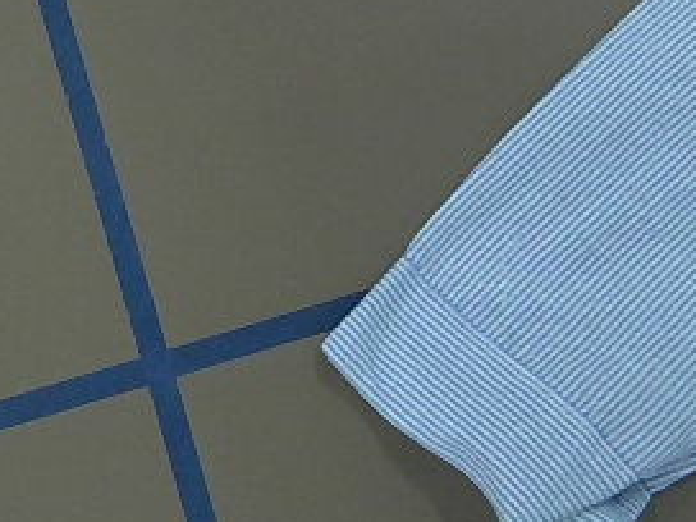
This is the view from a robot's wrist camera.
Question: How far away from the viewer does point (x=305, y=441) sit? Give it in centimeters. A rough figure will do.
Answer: 42 cm.

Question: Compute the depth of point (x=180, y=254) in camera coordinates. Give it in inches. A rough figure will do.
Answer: 17 in.

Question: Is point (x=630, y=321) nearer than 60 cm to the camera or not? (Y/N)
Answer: Y.

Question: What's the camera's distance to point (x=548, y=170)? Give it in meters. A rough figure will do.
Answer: 0.43 m.

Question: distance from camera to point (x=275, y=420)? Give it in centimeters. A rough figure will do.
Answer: 42 cm.

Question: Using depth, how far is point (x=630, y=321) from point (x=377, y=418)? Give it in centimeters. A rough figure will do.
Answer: 9 cm.

